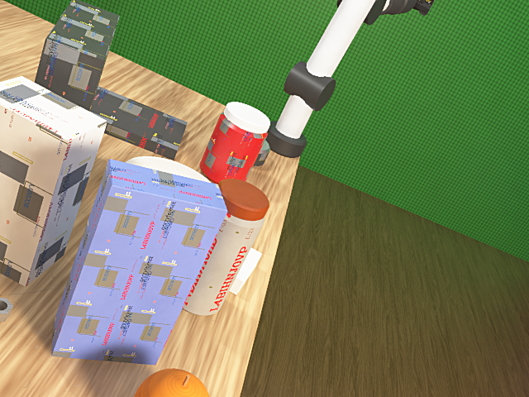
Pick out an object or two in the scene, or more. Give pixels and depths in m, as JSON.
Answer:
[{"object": "book", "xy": [139, 123], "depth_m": 0.909}]

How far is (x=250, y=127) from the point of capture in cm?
84.1

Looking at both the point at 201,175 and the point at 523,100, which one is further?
the point at 523,100

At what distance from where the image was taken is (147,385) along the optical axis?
1.480 ft

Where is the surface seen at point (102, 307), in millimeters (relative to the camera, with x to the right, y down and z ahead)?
(-134, 90, 479)

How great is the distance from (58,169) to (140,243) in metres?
0.106

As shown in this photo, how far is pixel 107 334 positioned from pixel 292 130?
0.664 m

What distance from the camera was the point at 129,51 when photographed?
3.258 metres

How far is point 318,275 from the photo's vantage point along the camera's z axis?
100.47 inches

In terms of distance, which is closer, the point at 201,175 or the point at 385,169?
the point at 201,175

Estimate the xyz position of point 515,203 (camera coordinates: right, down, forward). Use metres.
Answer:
(1.559, 0.033, 3.594)

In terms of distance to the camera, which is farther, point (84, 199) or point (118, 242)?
point (84, 199)

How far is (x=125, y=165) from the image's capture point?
17.67 inches

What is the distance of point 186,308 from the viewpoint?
0.606 m

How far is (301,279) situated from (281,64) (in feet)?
4.437

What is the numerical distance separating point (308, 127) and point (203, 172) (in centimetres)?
258.8

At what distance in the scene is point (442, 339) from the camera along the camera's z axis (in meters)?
2.533

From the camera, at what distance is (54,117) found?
0.499 m
